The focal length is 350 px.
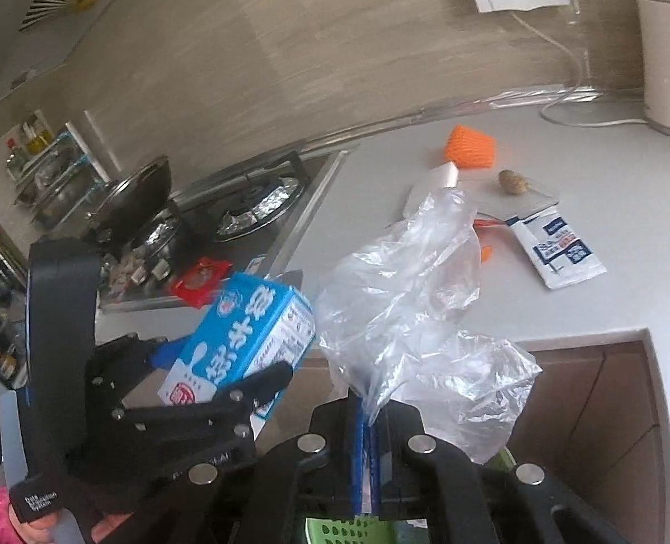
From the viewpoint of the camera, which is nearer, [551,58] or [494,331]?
[494,331]

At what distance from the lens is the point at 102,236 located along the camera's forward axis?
2.238 ft

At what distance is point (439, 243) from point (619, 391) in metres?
0.323

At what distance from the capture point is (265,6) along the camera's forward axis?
1.960 feet

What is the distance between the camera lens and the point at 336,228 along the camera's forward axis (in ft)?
1.670

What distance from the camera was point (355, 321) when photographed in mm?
118

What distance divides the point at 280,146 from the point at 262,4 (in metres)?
0.387

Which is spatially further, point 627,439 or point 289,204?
point 289,204

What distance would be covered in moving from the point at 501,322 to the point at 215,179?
3.083ft

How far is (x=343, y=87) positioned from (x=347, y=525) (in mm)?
847

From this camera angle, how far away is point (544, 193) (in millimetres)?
374

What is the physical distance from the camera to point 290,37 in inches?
25.36

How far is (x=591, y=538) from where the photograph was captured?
37 mm

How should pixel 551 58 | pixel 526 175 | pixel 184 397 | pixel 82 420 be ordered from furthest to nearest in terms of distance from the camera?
pixel 551 58 > pixel 526 175 > pixel 184 397 > pixel 82 420

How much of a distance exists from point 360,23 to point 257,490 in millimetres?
778

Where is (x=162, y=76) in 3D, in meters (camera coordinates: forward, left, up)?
(0.776, 0.497, 0.553)

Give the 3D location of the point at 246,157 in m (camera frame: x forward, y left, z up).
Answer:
(0.920, 0.255, 0.324)

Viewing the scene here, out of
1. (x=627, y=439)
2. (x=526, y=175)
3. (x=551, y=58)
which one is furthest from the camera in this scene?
(x=551, y=58)

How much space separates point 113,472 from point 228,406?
0.212ft

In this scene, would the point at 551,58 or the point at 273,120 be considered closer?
the point at 551,58

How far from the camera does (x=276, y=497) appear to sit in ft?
0.194

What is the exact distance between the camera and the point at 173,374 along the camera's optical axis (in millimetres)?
202

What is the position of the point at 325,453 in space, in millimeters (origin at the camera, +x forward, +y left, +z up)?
(77, 3, -44)
